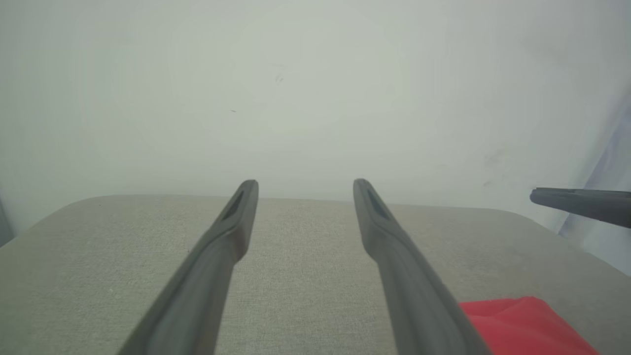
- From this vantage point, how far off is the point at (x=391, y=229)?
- 7.7 cm
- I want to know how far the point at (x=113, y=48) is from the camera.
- 52.8 cm
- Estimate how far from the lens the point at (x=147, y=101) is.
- 58.1 cm
